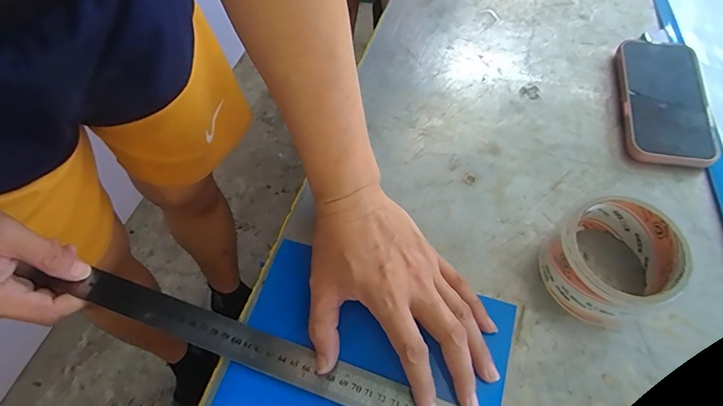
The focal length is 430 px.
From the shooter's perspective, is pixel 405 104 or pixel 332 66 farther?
pixel 405 104

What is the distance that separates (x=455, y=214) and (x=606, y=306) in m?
0.135

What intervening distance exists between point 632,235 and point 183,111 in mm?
523

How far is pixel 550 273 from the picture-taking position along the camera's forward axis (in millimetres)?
341

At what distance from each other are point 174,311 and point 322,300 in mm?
126

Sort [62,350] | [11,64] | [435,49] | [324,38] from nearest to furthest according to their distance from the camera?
[324,38], [11,64], [435,49], [62,350]

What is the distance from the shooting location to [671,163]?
1.289 feet

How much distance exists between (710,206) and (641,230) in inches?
3.56

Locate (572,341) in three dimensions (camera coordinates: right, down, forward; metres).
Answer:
(0.162, 0.106, 0.330)

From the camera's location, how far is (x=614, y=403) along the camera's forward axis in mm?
308

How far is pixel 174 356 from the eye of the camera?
0.873 meters

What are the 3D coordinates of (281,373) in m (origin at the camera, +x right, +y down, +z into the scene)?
(-0.059, 0.127, 0.320)

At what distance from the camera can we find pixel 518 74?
18.11 inches

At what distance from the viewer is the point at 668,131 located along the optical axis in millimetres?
402

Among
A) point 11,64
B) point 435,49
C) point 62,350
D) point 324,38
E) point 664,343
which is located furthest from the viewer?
point 62,350

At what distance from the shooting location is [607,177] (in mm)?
396

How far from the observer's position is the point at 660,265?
1.097 feet

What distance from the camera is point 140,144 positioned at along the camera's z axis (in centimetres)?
54.8

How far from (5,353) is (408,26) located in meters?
1.519

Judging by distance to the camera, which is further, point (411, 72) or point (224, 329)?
point (411, 72)

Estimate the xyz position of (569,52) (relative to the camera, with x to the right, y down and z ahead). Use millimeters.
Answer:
(229, -166, 472)

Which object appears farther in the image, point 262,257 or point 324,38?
point 262,257

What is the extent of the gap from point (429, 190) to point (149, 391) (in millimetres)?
941
